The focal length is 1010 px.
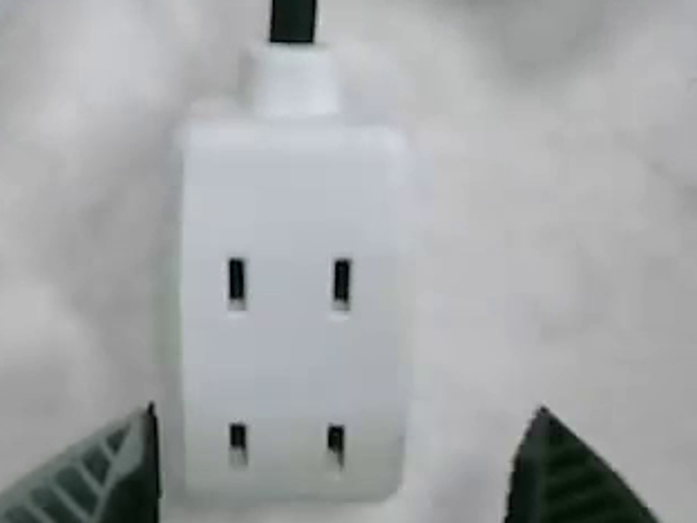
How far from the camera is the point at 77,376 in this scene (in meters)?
0.125

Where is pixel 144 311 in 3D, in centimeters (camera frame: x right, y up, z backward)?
(-2.5, -0.6, -12.2)

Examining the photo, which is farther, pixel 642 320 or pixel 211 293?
pixel 642 320

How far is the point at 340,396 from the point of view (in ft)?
0.372

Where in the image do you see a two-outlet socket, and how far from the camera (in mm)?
[296, 309], 109 mm

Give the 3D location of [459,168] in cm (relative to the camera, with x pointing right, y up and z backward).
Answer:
(1.2, 1.1, -11.9)

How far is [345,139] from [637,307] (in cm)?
4.7

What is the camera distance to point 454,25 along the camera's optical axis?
112 mm

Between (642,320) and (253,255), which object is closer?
(253,255)

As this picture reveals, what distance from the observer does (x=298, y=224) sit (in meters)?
0.106

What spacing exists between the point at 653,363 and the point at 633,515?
2.7 cm

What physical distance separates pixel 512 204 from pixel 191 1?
0.044 meters

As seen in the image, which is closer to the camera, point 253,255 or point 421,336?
point 253,255

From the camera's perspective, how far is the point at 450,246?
0.123 metres

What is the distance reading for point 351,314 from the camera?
0.109 meters

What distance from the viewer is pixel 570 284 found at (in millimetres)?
127

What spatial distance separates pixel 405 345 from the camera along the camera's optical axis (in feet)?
0.366
